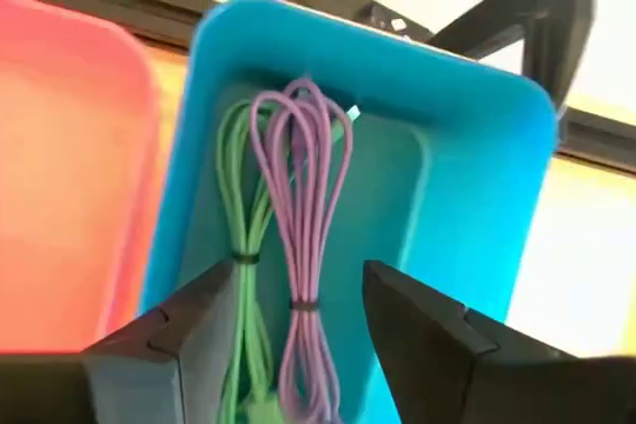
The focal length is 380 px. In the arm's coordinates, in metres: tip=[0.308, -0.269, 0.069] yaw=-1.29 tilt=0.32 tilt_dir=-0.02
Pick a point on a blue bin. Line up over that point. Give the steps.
Blue bin: at (455, 124)
Spot straight below the gripper: (280, 247)
Gap right in the image: about 0.080 m
Gap up in the image: about 0.054 m
Image right, in the arm's axes = (cos(yaw), sin(yaw)) = (cos(-1.29), sin(-1.29)) = (0.277, -0.961)
Image up, in the arm's axes = (-sin(yaw), cos(yaw)) = (0.961, 0.277)
Move = gap right * image right + gap up * image up = 0.080 * (0.277, -0.961) + 0.054 * (0.961, 0.277) = (0.074, -0.062) m
Target = tip + move = (0.308, -0.269) + (0.074, -0.062) = (0.382, -0.331) m
Length of the move = sqrt(0.074^2 + (-0.062)^2) = 0.097 m
Lined up already (within 0.02 m)? 0.097 >= 0.02, so no
